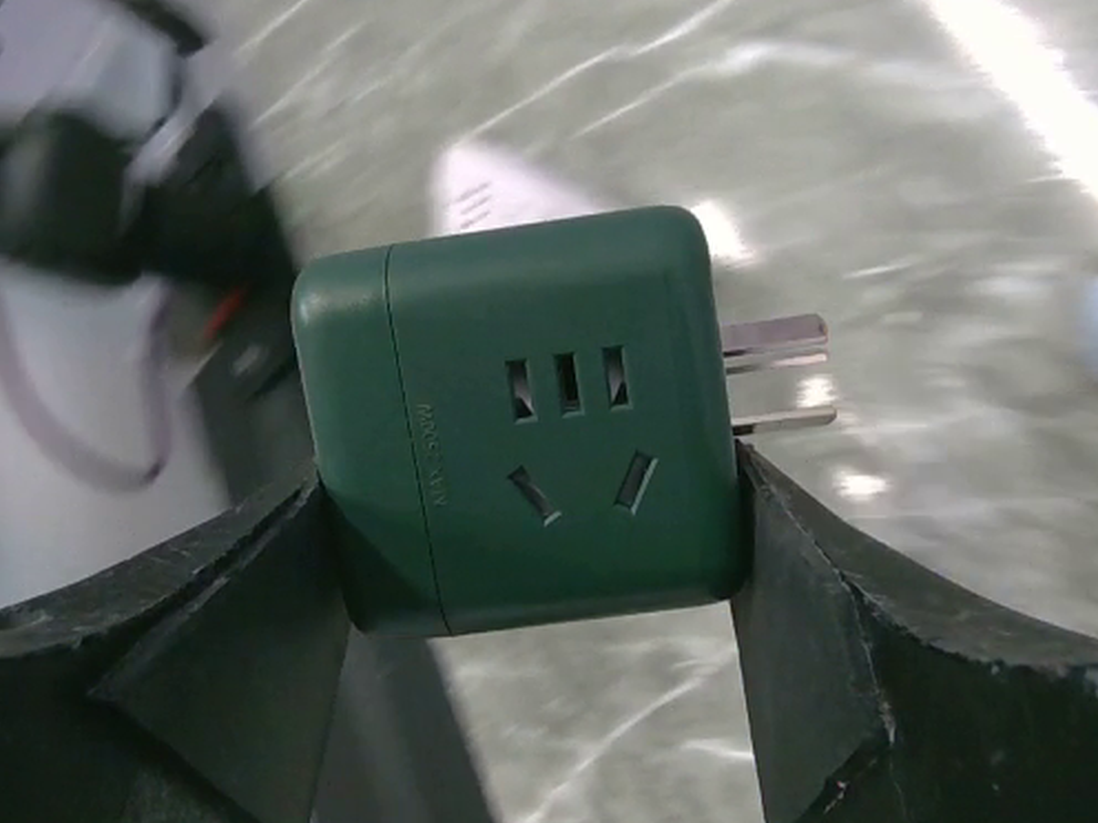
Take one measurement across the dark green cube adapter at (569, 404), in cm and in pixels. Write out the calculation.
Real span ≈ 5.3 cm
Edge pixels: (544, 225), (600, 613)
Span in the image = sqrt((600 - 544)^2 + (613 - 225)^2) = 392 px
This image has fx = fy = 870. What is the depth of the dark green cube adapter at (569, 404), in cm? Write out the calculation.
Distance from the camera = focal length * real span / span in the image = 870 * 5.3 / 392 = 11.8 cm
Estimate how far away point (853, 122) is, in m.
0.31
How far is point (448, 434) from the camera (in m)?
0.12
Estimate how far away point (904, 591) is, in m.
0.08
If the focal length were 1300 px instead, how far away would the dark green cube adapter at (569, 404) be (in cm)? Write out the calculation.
Distance from the camera = focal length * real span / span in the image = 1300 * 5.3 / 392 = 17.6 cm
